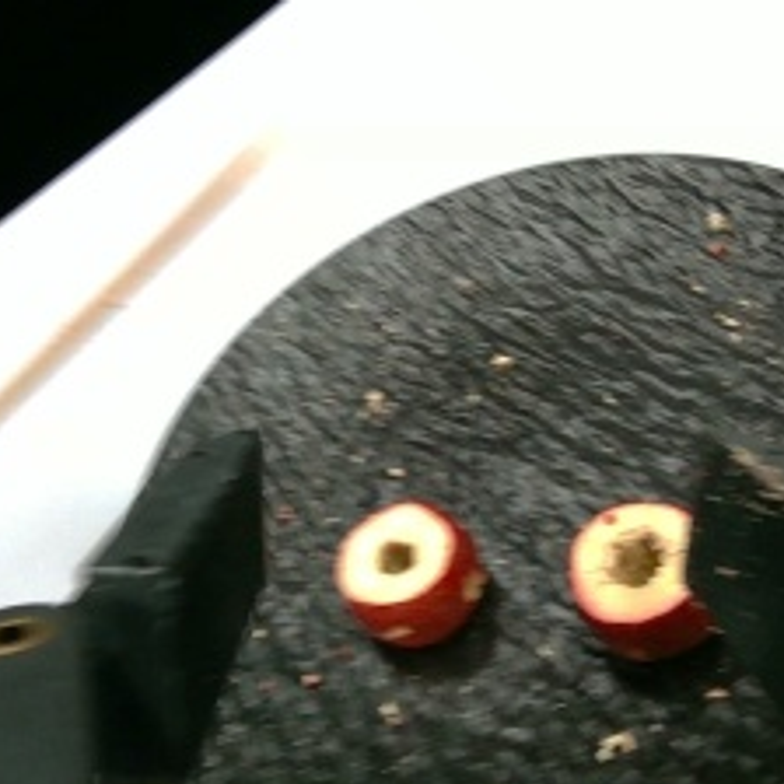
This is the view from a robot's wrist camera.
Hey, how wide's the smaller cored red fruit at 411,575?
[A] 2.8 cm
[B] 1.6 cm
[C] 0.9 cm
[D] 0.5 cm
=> [A]
